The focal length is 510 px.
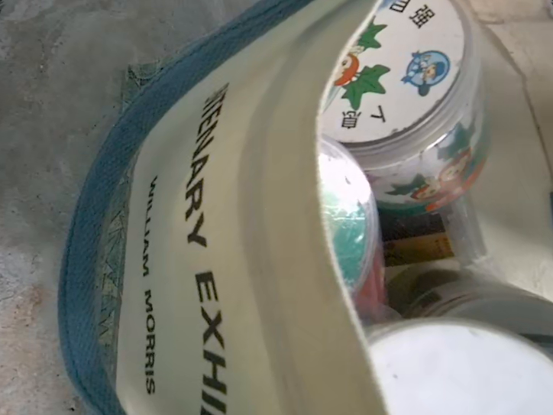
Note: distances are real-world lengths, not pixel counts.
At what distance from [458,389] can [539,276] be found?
207 mm

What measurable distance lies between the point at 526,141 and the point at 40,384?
0.301 m

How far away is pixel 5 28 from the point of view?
12.13 inches

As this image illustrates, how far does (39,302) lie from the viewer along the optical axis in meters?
0.284

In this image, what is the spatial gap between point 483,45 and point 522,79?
4.2 cm

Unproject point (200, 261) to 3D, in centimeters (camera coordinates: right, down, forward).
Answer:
(-2.3, 1.5, 14.8)

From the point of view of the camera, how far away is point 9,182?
0.942 ft

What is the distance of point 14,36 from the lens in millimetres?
311

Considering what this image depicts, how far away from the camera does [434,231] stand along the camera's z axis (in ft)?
1.027

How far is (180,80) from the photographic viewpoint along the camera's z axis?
18.6 centimetres

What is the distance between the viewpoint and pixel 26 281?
28.1 centimetres

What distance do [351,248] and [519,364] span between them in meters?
0.068

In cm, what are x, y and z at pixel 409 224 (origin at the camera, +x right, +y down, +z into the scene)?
(6.7, 0.8, 31.1)

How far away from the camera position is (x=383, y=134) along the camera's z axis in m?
0.231

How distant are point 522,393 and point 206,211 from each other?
0.094 meters

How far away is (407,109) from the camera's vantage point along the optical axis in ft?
0.756

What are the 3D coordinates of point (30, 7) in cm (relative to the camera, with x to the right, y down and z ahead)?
(-17.2, -13.2, 32.5)

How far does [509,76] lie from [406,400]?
201 millimetres
